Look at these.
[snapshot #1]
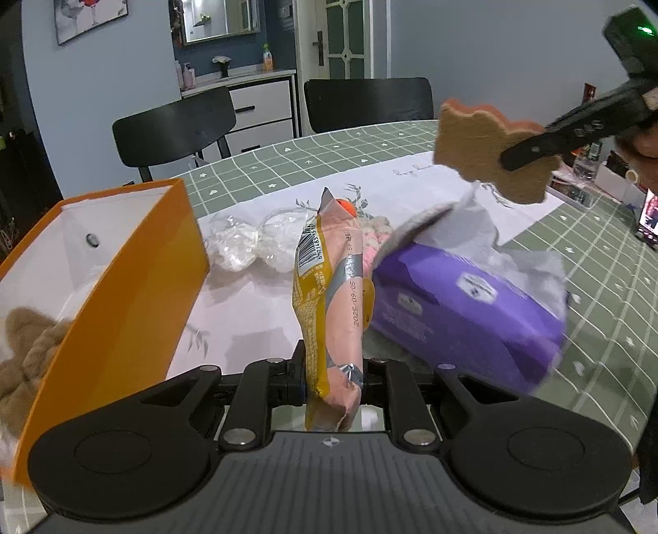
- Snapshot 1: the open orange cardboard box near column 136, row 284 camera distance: 19.7 centimetres
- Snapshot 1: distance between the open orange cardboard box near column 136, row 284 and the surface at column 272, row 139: 200.6 centimetres
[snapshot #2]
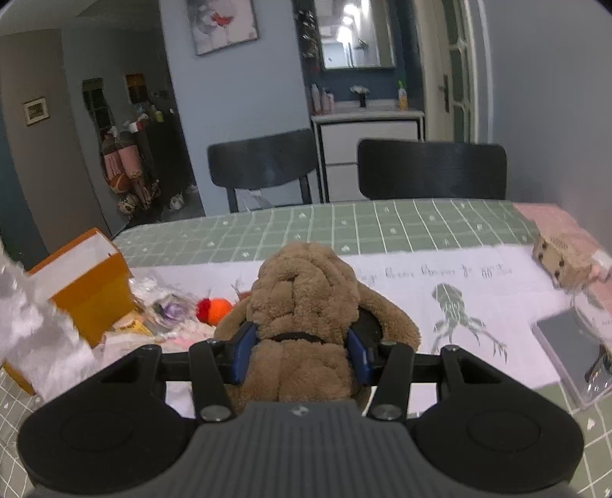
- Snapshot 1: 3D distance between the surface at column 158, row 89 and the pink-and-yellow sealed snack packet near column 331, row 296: 187.2 centimetres
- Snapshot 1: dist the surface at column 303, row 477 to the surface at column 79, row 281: 43.3 centimetres
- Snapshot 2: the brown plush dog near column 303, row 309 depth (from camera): 11.9 centimetres
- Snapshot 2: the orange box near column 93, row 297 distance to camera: 35.1 centimetres
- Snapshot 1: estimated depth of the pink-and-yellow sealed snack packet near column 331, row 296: 11.5 centimetres
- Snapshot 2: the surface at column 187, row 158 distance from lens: 327.0 centimetres
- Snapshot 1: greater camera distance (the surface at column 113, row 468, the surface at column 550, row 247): The surface at column 550, row 247
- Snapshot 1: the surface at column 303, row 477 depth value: 4.8 centimetres
